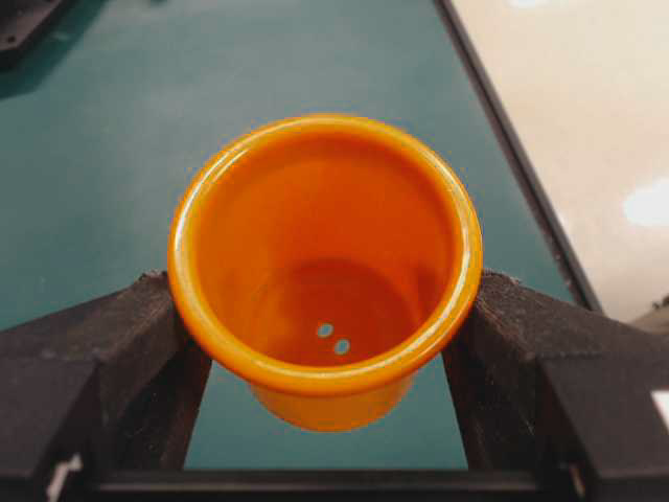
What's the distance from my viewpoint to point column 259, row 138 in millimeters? 138 mm
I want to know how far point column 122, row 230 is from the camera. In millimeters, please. 380 mm
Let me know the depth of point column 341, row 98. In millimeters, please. 417 mm
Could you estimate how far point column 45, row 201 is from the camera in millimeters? 388 mm
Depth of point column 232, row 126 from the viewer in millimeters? 409 mm
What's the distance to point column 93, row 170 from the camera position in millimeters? 397 mm
